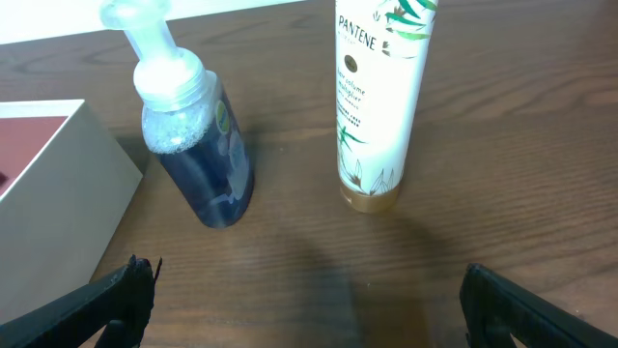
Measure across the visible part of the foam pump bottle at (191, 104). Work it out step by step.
True size ≈ 5.5 cm
Endpoints: (142, 122), (224, 93)
Size in the image = √((224 - 142)² + (122 - 93)²) = 87 px
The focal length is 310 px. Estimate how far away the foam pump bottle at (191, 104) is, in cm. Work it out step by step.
Depth = focal length · true size / size in the image = 310 · 5.5 / 87 = 19.6 cm
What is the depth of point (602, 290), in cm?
19.5
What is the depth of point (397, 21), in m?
0.135
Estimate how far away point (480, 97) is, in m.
0.324
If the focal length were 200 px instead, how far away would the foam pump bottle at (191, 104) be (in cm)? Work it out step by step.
Depth = focal length · true size / size in the image = 200 · 5.5 / 87 = 12.6 cm
